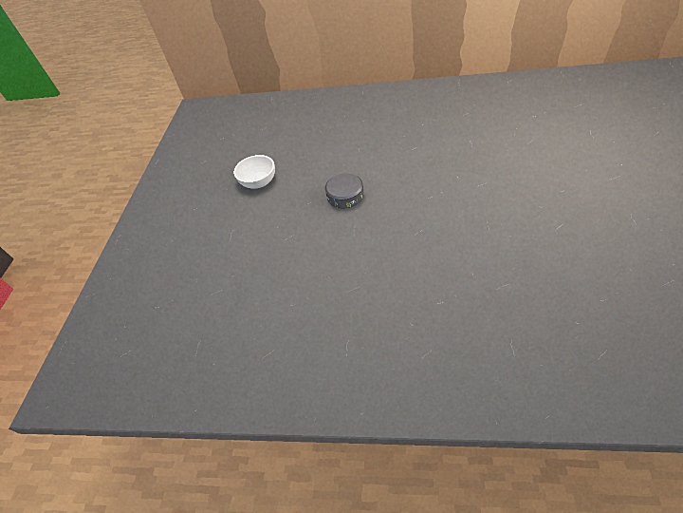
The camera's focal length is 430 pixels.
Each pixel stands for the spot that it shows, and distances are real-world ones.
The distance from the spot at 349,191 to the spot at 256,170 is 27.2 centimetres.
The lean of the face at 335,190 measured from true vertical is 88°.
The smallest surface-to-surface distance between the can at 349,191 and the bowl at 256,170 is 13.8 centimetres.
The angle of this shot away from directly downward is 40°.
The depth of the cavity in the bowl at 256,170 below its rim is 3.6 centimetres.
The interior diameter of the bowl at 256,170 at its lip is 9.1 centimetres.
